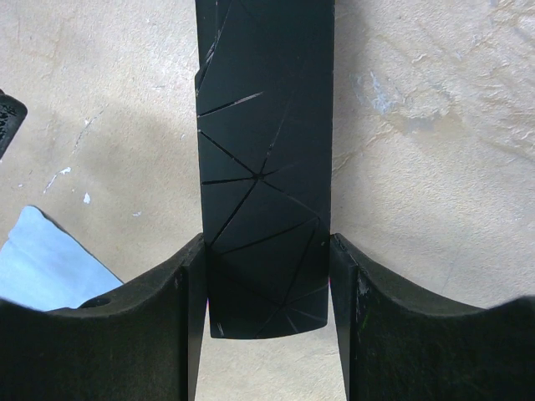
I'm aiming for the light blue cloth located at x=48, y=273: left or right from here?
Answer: Left.
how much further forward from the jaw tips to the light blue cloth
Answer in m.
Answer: 0.027 m.
